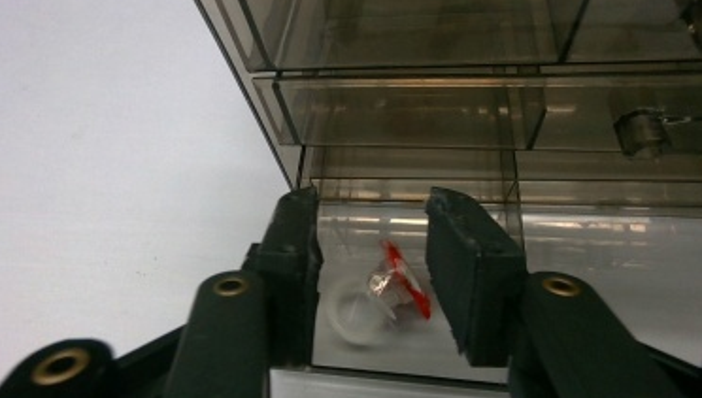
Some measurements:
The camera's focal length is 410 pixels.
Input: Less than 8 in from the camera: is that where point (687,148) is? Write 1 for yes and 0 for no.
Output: 1
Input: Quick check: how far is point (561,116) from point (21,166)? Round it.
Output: It's about 10 in.
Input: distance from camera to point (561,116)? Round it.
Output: 4 in.
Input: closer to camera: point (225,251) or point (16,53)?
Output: Pretty sure it's point (225,251).
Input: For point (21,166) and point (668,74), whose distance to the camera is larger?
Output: Point (21,166) lies farther out.
